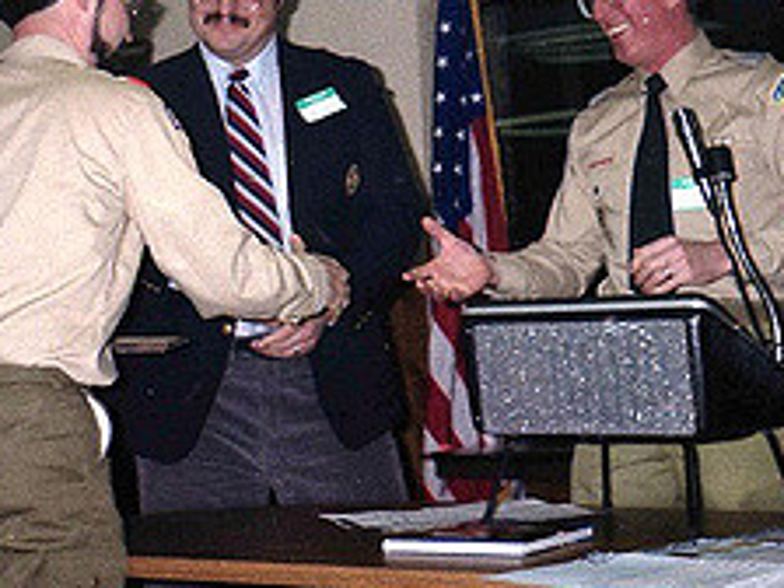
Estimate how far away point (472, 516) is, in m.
1.95
